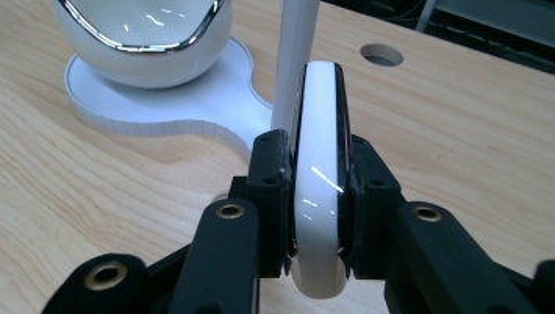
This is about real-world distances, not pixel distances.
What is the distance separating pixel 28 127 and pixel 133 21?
0.124 metres

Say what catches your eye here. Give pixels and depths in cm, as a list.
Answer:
- slim white key fob [319, 172]: 8.4 cm

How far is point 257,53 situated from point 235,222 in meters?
0.320

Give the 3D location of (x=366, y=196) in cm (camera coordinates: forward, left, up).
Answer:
(7.5, -2.0, -0.9)

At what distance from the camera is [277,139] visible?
0.098 meters

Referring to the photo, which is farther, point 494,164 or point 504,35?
point 504,35

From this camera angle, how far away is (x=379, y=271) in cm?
8.1

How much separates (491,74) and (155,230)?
0.380 m

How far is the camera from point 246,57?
1.103ft

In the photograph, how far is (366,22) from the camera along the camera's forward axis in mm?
434

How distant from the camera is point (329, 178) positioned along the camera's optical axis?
0.082 meters

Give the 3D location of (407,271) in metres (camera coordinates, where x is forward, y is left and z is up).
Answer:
(0.070, -0.027, -0.024)

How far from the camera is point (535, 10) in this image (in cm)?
124.4

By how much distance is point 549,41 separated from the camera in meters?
1.279

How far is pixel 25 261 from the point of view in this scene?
197 millimetres

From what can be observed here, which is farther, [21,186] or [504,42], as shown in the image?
[504,42]

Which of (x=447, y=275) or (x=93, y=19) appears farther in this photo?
(x=93, y=19)

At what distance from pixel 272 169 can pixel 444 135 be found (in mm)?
261
